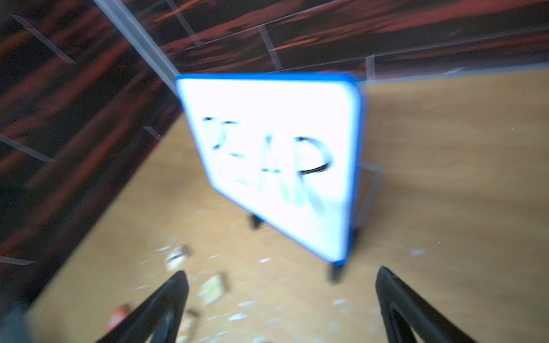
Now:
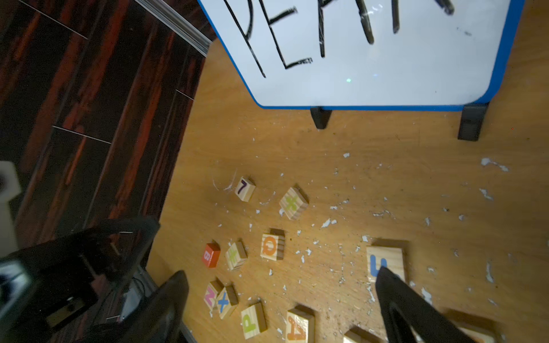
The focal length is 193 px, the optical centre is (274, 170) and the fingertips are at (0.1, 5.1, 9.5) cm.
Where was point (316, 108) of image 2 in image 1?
[251, 214]
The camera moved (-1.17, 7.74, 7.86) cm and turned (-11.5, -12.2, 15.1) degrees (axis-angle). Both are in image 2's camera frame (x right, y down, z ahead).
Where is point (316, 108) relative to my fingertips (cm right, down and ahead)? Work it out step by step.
Match in image 1: (251, 214)
Lens distortion: small, but non-square pixels can throw off triangulation
Estimated depth ≈ 25.5 cm
Right of the camera ≈ 5.6 cm
Down from the camera ≈ -7.7 cm
Offset = (right, down, depth) - fingertips = (5.6, -7.7, 25.5) - (0.1, 5.1, 9.5) = (5.5, -12.8, 16.0) cm
Between the fingers? no
